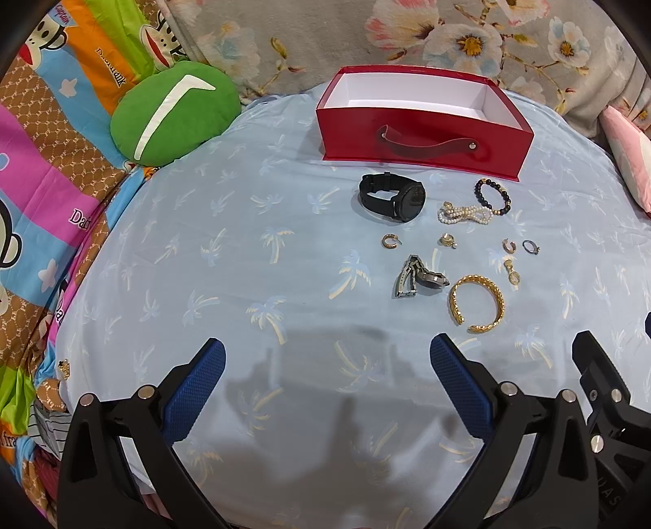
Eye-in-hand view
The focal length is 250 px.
Query: Estimate depth: the surface at [342, 234]. Use meters. Roughly is fine.
Result: about 0.28 m
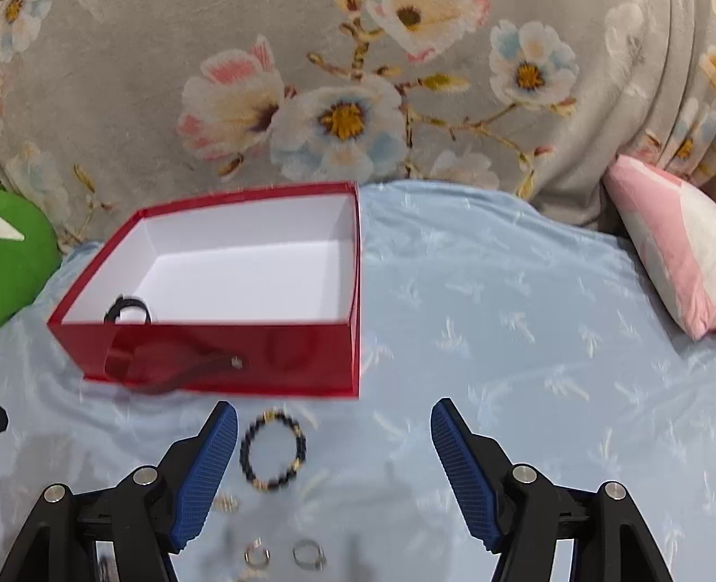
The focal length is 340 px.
Query: Estimate depth: the surface at [343, 76]. Use meters. Roughly is fine.
Result: about 0.42 m
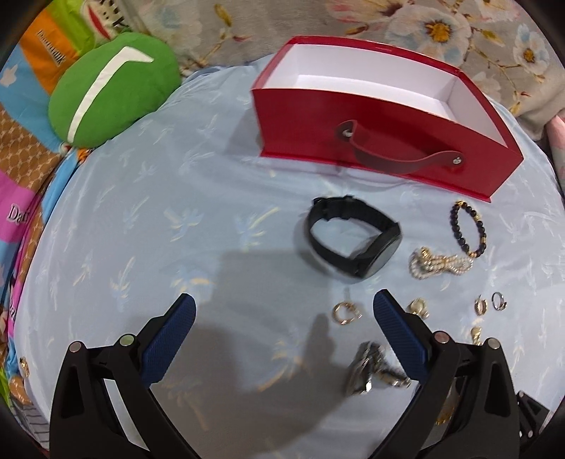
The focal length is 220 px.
Query: Estimate depth: the surface at [326, 47]. Use meters. Roughly is fine.
Result: about 0.28 m
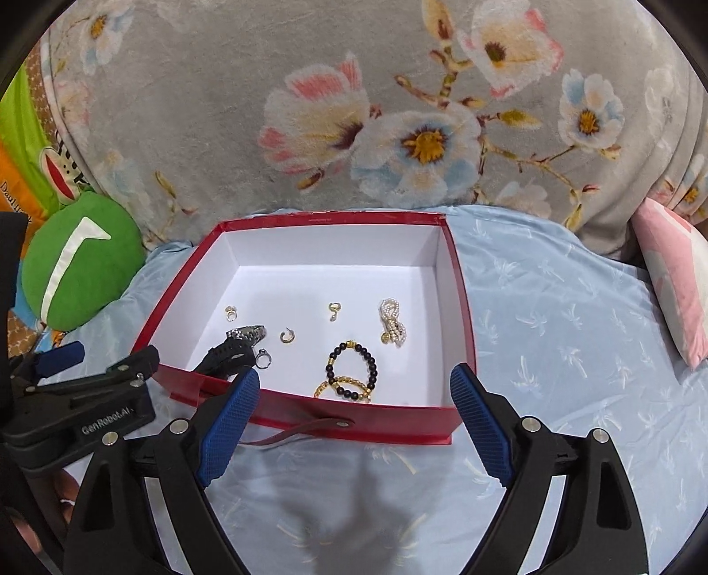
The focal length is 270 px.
Query: Estimate depth: the surface at [565, 204]. Use meters. Roughly is fine.
Result: about 0.40 m
